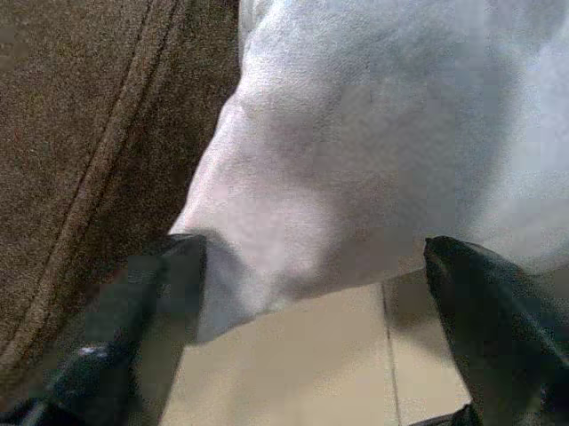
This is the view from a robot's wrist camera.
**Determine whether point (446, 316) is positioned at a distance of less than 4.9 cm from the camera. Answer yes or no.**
no

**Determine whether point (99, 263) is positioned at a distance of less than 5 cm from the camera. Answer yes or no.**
no

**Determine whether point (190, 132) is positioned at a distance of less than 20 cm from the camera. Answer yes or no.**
yes

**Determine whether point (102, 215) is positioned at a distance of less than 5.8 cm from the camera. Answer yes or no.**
no

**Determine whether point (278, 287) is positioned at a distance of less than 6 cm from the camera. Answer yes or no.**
no

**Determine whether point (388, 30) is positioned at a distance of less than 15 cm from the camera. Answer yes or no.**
yes

